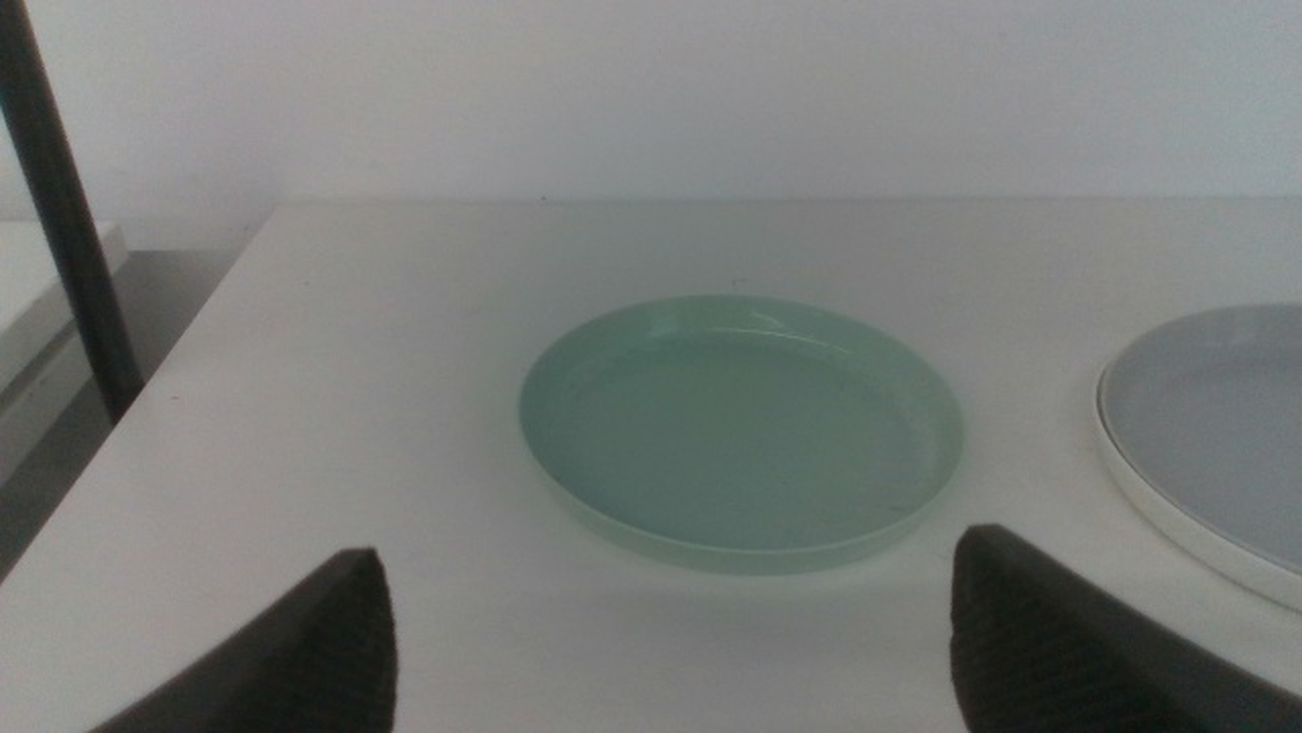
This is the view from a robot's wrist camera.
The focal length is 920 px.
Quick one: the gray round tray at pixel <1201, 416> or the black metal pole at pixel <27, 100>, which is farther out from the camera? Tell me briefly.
The gray round tray, it's more distant.
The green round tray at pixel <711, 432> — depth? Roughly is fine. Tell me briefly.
I'd estimate 41 cm.
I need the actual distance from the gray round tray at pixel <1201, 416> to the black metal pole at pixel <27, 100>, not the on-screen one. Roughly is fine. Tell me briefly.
51 cm or so.
